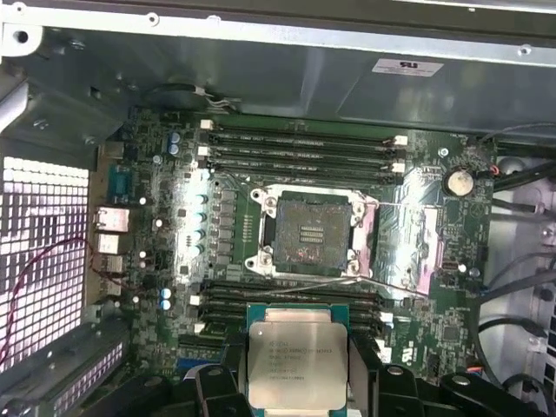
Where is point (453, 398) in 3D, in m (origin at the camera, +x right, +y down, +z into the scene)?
(0.051, 0.053, 0.098)

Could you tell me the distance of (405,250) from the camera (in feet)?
0.918

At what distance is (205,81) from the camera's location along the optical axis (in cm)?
21.7

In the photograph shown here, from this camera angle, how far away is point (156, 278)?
0.283 meters

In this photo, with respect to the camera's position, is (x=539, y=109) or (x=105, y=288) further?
(x=105, y=288)

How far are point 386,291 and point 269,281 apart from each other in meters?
0.096

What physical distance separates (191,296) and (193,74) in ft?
0.527

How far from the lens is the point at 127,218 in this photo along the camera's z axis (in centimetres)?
25.3

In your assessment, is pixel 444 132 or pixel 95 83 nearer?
pixel 95 83

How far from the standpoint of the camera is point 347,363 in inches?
5.68

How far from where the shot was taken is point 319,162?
276 millimetres

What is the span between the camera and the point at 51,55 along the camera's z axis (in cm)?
15.2

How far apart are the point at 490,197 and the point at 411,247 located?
0.076m

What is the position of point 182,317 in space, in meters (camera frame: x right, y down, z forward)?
(-0.080, 0.087, 0.285)

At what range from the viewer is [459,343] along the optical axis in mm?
282

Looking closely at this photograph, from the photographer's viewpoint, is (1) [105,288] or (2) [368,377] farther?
(1) [105,288]

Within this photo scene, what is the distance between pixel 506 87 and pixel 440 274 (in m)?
0.157
